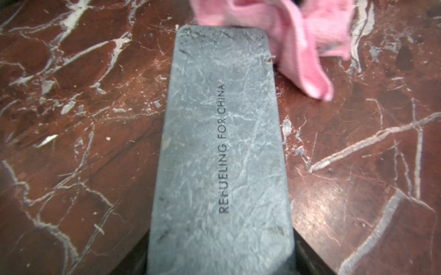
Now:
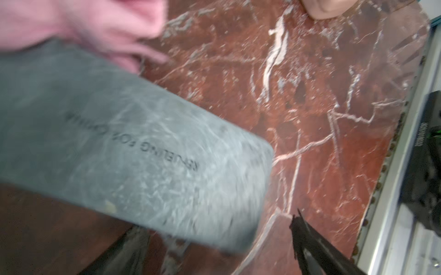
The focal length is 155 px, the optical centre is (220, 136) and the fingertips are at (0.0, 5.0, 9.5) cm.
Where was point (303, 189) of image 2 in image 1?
[437, 170]
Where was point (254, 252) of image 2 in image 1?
[375, 238]
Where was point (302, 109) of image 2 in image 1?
[412, 76]
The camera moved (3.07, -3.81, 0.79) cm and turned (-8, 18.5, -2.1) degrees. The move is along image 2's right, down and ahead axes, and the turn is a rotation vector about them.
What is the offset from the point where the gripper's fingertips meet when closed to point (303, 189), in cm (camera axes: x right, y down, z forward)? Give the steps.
Match in image 1: (437, 170)
Lens distortion: small
Corrected for the turn = (437, 170) rotated by (8, -18.5, 2.1) degrees = (330, 146)
Parallax in y = 146 − 189 = -43 px
Pixels from centre = 146 − 136 = 10 px
Depth = (focal length × move down − pixels from centre × move ahead) ÷ parallax = (155 × (-3.81) − 10 × 0.79) ÷ (-43) = (-590.55 − 7.9) ÷ (-43) = -598.45 ÷ (-43) = 13.9 cm
Right of the camera ≈ 7.5 cm
Down from the camera ≈ 4.4 cm
From the fingertips = (right, down, depth) − fingertips = (7.5, 4.4, 13.9) − (0.0, 5.0, 9.5) = (7.5, -0.6, 4.4) cm
Is that point where the fingertips would close? no
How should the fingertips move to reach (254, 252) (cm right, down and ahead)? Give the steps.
Match in image 1: (375, 238)
Lens distortion: small
Corrected for the turn = (375, 238) rotated by (8, -18.5, 2.1) degrees = (289, 196)
Parallax in y = 196 − 252 = -56 px
Pixels from centre = 196 − 136 = 60 px
Depth = (focal length × move down − pixels from centre × move ahead) ÷ parallax = (155 × (-3.81) − 60 × 0.79) ÷ (-56) = (-590.55 − 47.4) ÷ (-56) = -637.95 ÷ (-56) = 11.4 cm
Right of the camera ≈ 2.5 cm
Down from the camera ≈ 8.0 cm
From the fingertips = (right, down, depth) − fingertips = (2.5, 8.0, 11.4) − (0.0, 5.0, 9.5) = (2.5, 3.0, 1.9) cm
Is that point where the fingertips would close? no
